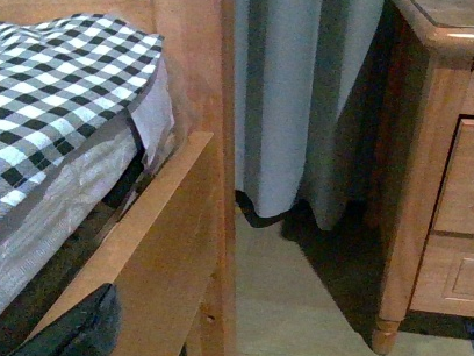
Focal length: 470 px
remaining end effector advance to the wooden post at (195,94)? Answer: Approximately 34.7 cm
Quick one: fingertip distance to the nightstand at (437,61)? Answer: Approximately 41.3 cm
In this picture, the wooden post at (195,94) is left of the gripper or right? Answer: Left
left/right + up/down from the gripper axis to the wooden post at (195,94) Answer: 6.9 cm to the left and 5.6 cm down
